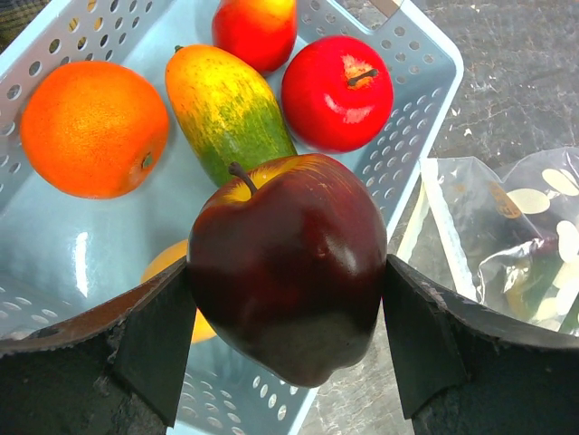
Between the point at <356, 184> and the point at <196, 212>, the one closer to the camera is the point at <356, 184>.
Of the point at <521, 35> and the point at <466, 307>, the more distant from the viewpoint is the point at <521, 35>.
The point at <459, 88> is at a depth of 36.1 centimeters.
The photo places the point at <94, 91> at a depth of 17.0 centimeters.
